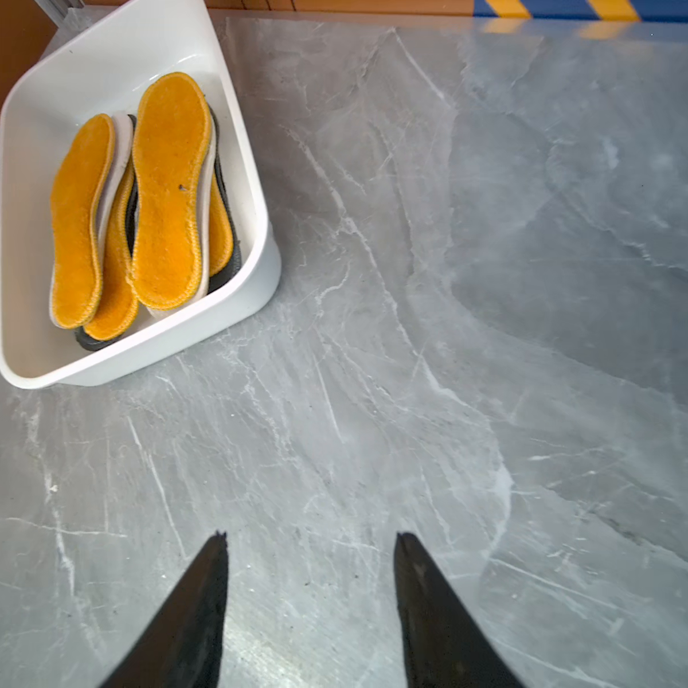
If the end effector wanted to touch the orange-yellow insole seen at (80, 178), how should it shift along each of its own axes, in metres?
left: 0.23, then up: 0.05, then forward: 0.34
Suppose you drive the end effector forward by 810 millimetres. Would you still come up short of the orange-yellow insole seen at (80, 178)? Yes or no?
No
